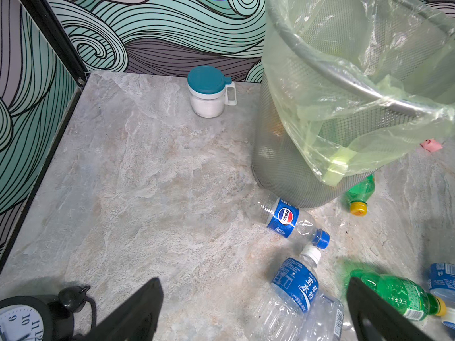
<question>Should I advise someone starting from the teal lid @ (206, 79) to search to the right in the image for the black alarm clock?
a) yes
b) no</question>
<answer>b</answer>
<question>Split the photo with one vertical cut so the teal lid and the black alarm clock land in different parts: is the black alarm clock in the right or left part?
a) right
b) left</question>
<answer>b</answer>
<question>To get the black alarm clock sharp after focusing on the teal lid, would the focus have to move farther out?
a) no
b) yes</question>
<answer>a</answer>
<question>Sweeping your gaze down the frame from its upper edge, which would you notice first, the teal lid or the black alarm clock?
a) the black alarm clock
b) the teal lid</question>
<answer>b</answer>
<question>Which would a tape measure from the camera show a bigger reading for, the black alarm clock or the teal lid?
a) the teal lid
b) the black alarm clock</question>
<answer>a</answer>
